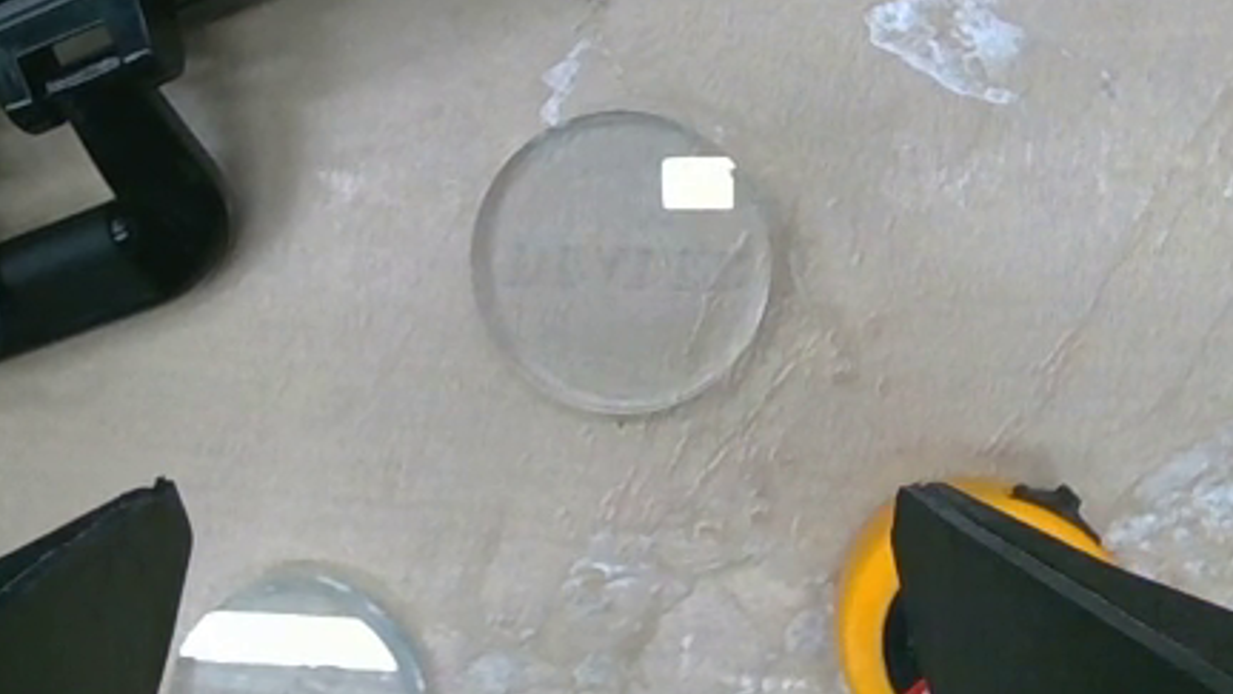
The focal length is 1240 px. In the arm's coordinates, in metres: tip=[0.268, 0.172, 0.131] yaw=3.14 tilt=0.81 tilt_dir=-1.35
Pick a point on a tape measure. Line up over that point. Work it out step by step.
Tape measure: pixel (877, 641)
Where the gripper would land: (664, 397)
Error right in the image ≈ 0.042 m
Error up in the image ≈ -0.045 m
Image right, in the arm's axes = (cos(yaw), sin(yaw)) = (cos(3.14), sin(3.14)) = (-1.000, 0.002)
Image up, in the arm's axes = (-sin(yaw), cos(yaw)) = (-0.002, -1.000)
Move = error right · image right + error up · image up = 0.042 · (-1.000, 0.002) + (-0.045) · (-0.002, -1.000) = (-0.042, 0.045) m
Target = tip + move = (0.268, 0.172) + (-0.042, 0.045) = (0.226, 0.217) m
Length of the move = √((-0.042)² + 0.045²) = 0.062 m
Lined up to begin with (within 0.02 m)? 0.062 ≥ 0.02, so no
